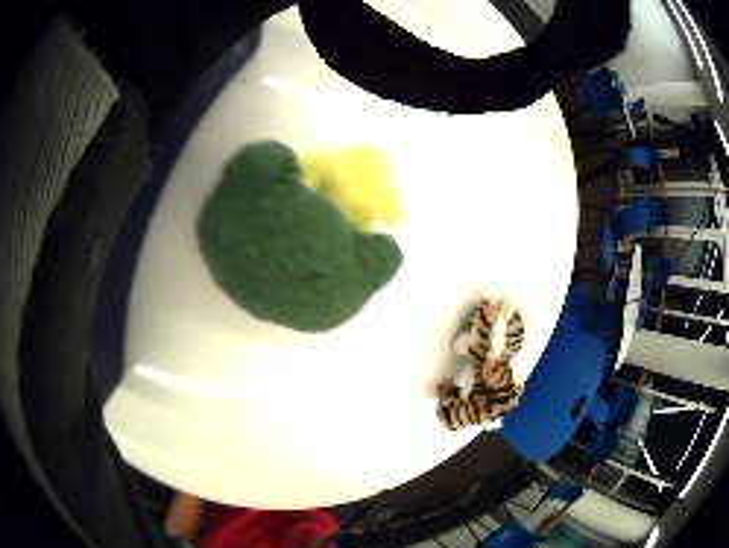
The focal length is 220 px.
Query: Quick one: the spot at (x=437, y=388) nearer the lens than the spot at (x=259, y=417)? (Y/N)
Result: N
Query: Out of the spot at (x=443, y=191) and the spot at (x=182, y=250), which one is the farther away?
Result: My answer is the spot at (x=443, y=191).
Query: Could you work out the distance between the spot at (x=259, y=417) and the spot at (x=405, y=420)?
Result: About 7.2 inches apart.
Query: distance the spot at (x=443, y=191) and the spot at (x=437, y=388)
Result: Around 9.6 inches, point to point.
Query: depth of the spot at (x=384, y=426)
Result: Depth: 9.4 inches.
